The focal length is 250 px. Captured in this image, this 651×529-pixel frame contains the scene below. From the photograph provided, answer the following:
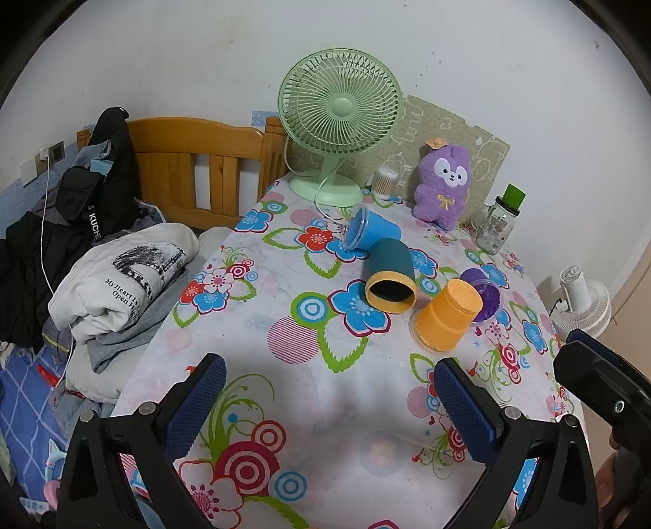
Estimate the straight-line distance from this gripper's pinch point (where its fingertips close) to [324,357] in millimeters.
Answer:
138

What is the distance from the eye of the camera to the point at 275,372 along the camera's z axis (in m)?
0.23

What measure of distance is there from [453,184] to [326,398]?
1.773 ft

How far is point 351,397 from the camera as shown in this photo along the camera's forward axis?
23.3 cm

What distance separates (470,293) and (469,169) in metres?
0.43

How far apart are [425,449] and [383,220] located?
1.089 feet

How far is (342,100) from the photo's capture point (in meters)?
0.33

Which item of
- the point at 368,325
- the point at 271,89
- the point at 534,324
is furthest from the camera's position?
the point at 271,89

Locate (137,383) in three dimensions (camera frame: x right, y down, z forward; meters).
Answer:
(-0.189, 0.099, 0.181)

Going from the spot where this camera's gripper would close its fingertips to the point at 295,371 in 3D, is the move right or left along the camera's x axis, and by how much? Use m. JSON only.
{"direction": "left", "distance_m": 0.033}

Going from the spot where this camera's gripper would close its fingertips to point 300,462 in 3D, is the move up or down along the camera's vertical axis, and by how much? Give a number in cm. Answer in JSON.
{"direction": "down", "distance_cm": 12.0}

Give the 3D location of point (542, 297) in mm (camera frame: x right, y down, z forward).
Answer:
(907, 58, 768)

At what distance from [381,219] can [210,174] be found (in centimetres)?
54.3

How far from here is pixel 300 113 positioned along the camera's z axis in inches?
14.12

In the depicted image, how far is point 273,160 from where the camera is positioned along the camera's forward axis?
0.58 m

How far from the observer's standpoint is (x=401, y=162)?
58.5 cm

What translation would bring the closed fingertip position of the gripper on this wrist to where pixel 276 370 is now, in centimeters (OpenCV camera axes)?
(-5.1, 5.3, 10.6)

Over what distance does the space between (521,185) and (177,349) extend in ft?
2.88

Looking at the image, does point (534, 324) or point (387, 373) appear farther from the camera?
point (534, 324)

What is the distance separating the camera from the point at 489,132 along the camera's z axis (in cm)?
46.6

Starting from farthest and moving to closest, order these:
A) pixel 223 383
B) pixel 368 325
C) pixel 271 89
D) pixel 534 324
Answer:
pixel 271 89
pixel 534 324
pixel 368 325
pixel 223 383

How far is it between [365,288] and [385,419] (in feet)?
0.52

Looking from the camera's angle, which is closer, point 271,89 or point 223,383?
point 223,383

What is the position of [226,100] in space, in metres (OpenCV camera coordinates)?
(-0.272, -0.493, 0.498)

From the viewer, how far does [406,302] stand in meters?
0.33

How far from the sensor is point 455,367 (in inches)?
3.76

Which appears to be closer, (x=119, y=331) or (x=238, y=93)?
(x=119, y=331)
